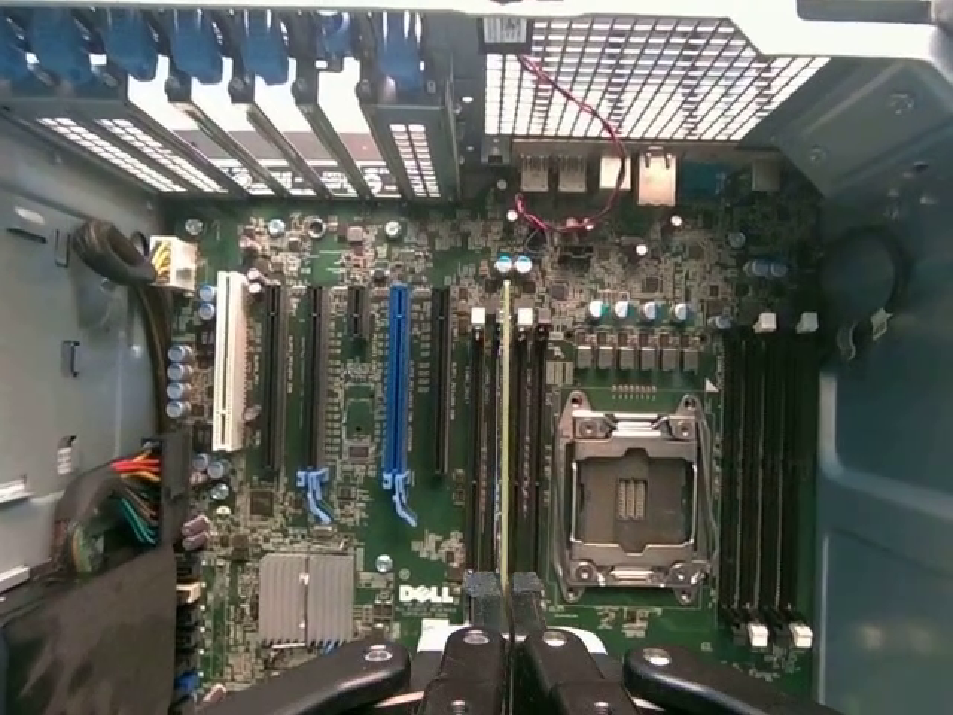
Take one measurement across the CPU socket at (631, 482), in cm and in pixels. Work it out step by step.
Actual span ~ 8.4 cm
Edge pixels: (630, 585), (632, 412)
Apparent span = sqrt((632 - 630)**2 + (585 - 412)**2) = 173 px
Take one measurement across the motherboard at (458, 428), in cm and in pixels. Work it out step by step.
Actual span ~ 30.5 cm
Edge pixels: (192, 428), (810, 429)
Apparent span = sqrt((810 - 192)**2 + (429 - 428)**2) = 618 px
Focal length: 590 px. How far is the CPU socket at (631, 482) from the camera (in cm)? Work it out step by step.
Distance from the camera = focal length * actual span / apparent span = 590 * 8.4 / 173 = 28.6 cm
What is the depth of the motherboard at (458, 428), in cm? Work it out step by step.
Distance from the camera = focal length * actual span / apparent span = 590 * 30.5 / 618 = 29.1 cm
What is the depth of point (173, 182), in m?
0.27
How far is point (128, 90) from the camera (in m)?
0.18
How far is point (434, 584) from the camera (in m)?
0.29
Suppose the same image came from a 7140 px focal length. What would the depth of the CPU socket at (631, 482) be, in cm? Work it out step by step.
Distance from the camera = focal length * actual span / apparent span = 7140 * 8.4 / 173 = 346.7 cm
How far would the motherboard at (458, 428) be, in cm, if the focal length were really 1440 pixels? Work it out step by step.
Distance from the camera = focal length * actual span / apparent span = 1440 * 30.5 / 618 = 71.1 cm
